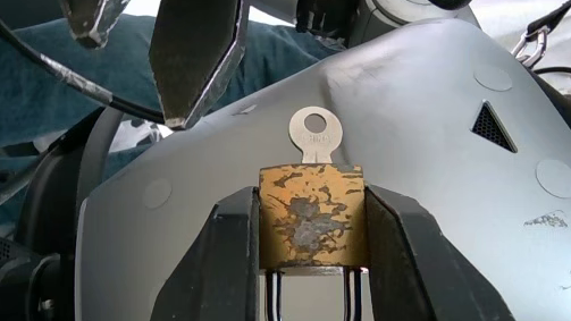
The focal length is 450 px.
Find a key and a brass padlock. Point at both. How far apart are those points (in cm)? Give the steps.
Key: pixel (315, 135), depth ≈ 11.3 cm
Brass padlock: pixel (312, 219), depth ≈ 9.3 cm
Difference across the image ≈ 2.0 cm
Depth difference = 11.3 - 9.3 = 2.0 cm
Total distance = sqrt(difference across the image^2 + depth difference^2) = sqrt(2.0^2 + 2.0^2) = 2.8 cm
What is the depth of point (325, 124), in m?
0.117
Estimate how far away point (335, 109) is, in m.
0.205
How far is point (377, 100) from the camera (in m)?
0.201
